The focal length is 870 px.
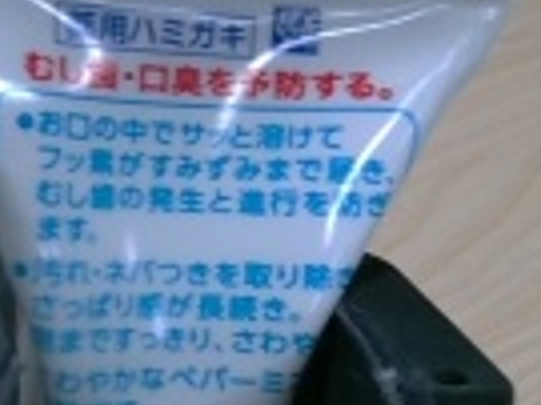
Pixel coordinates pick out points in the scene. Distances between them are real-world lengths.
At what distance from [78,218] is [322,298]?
0.025 meters

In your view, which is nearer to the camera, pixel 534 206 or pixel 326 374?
pixel 326 374

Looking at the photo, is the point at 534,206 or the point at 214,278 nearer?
the point at 214,278

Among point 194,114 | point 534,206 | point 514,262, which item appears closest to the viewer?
point 194,114

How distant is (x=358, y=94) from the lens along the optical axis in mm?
87

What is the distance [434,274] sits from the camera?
29.5 centimetres

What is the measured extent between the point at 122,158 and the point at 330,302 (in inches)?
0.99

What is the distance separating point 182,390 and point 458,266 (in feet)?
0.741

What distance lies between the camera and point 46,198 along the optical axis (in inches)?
3.17

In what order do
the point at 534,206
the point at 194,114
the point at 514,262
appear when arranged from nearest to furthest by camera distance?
the point at 194,114 → the point at 514,262 → the point at 534,206

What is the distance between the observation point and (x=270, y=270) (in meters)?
0.086

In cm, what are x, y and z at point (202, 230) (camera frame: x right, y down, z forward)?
(-0.7, 0.3, 8.4)

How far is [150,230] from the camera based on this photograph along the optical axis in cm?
8.3

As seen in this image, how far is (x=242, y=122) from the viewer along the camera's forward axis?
0.276 ft

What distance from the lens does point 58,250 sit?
0.266 feet

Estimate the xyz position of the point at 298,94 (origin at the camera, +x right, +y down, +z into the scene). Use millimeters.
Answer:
(2, -10, 85)

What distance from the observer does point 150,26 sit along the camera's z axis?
0.081 m

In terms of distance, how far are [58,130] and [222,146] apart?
0.051ft

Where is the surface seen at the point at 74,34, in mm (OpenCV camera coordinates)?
(-18, -16, 80)

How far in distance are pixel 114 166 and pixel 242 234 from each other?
1.4 centimetres

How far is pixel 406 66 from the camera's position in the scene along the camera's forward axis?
0.088 meters
